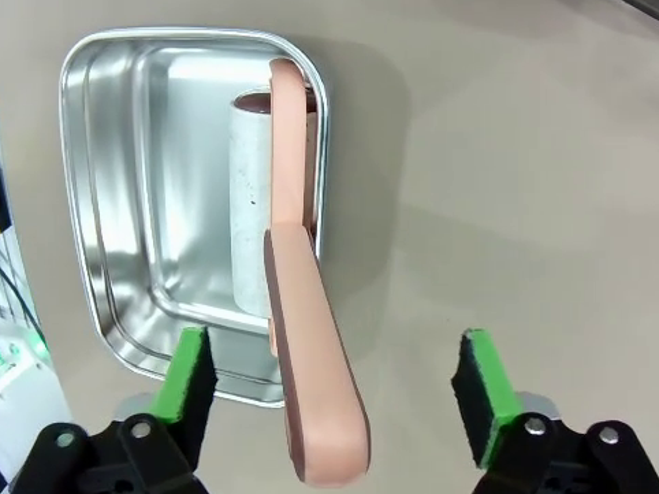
Report the depth value at the pan at [140, 160]. Answer in cm. Approx. 26.1 cm
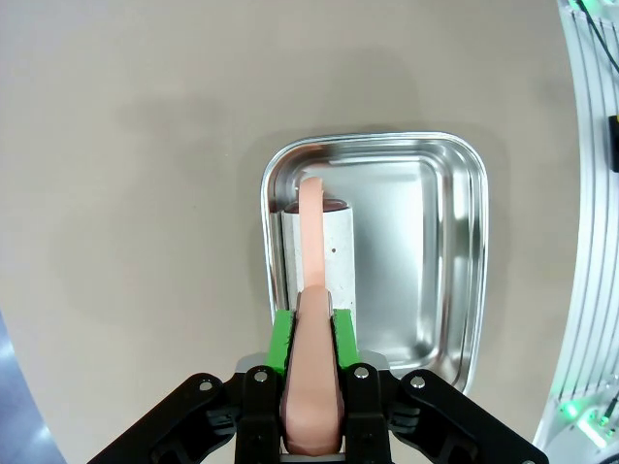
Report the depth value at the pan at [455, 242]. Answer in cm. Approx. 23.0 cm
